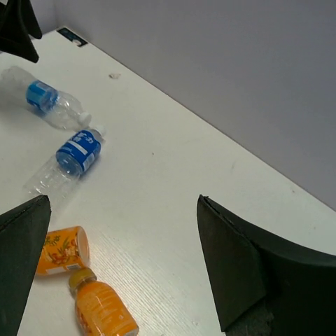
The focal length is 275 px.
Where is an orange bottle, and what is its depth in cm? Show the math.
Location: (61, 251)
Edge pixels: (56, 230), (64, 271)
Size in pixels = √((64 − 56)² + (271 − 230)²) = 42 px
Real size ≈ 6.2 cm
Distance from the camera = focal length × real size / size in pixels = 275 × 6.2 / 42 = 40.6 cm
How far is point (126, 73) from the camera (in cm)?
73.1
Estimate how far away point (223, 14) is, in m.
0.48
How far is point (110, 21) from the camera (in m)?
0.69
